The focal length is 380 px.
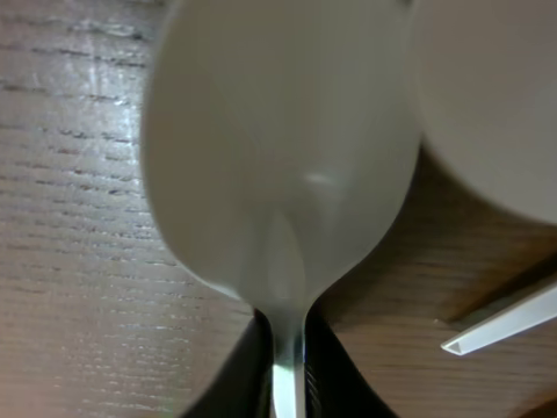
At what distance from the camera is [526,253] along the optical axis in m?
0.08

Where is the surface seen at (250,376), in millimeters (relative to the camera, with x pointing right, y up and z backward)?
(-5, -29, -64)

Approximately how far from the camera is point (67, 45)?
51mm

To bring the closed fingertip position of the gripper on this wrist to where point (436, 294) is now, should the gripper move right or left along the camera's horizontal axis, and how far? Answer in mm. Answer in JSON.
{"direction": "right", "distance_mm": 37}

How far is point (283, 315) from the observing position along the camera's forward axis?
8.7 cm

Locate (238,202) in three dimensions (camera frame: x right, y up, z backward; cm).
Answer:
(-0.7, 0.1, -7.0)

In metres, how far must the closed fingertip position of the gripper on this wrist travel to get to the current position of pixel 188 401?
0.06

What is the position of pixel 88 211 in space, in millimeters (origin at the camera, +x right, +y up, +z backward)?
(-36, -1, -72)

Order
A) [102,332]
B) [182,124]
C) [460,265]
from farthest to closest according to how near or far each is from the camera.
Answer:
[102,332] > [460,265] > [182,124]

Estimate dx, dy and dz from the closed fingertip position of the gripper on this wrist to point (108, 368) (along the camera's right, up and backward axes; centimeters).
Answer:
(-5.3, -1.5, -2.1)

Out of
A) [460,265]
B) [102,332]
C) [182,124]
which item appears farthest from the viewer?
[102,332]

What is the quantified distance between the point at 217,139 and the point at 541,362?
0.374ft

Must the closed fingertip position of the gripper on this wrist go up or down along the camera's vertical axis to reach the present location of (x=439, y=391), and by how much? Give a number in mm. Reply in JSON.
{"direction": "down", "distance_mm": 26}

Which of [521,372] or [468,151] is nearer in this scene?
[468,151]

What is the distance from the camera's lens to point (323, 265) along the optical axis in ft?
0.26

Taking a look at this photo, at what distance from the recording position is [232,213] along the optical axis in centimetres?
7.2

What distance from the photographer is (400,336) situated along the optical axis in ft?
0.33

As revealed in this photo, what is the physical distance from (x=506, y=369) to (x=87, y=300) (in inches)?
4.72

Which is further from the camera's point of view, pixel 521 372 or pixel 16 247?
pixel 521 372

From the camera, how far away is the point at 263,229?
0.07 meters

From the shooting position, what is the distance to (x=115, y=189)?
68 millimetres

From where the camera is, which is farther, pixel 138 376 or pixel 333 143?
pixel 138 376

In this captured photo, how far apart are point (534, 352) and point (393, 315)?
4.7 centimetres

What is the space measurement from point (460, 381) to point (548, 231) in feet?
0.22

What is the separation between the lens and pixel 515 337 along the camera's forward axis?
10.0cm
